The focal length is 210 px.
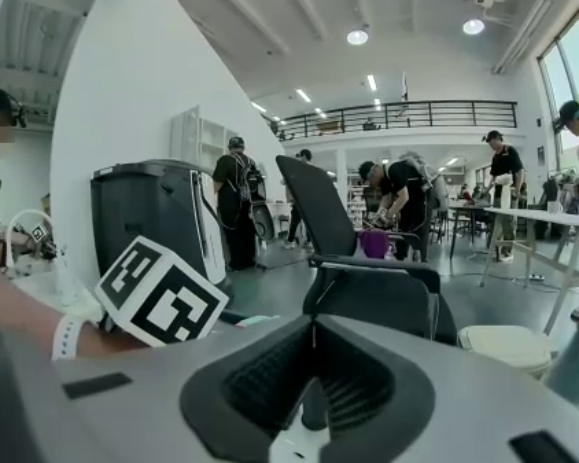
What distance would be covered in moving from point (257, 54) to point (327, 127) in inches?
134.58

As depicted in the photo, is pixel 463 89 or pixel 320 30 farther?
pixel 320 30

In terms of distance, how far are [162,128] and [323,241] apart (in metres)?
2.568

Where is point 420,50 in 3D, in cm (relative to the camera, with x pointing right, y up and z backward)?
(365.6, 530.9, -402.6)

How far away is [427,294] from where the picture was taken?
0.455 metres

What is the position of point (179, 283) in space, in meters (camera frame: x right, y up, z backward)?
(-0.085, -0.040, -0.151)

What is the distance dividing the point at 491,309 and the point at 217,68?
14.705 feet

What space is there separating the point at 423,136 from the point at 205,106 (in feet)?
17.233

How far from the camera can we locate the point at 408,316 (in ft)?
1.872

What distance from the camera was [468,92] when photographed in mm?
3789

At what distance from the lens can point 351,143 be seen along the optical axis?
219.17 inches

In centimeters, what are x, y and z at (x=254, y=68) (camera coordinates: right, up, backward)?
(-138.5, 561.3, -605.3)

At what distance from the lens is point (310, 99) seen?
6.695 m

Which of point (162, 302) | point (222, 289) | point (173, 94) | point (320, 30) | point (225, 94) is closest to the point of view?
point (162, 302)

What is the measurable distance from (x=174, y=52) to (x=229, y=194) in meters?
2.093

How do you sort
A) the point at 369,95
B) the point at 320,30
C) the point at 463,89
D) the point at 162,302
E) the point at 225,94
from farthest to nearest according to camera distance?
the point at 369,95, the point at 320,30, the point at 463,89, the point at 225,94, the point at 162,302

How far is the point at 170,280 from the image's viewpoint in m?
0.147

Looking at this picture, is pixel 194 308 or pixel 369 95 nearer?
pixel 194 308

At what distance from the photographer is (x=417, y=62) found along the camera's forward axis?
426.3cm

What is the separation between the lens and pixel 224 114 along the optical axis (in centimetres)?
300.5

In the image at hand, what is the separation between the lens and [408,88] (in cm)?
472.7

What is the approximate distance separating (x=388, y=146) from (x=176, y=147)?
5.212m

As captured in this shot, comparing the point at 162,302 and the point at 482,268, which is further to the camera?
the point at 482,268
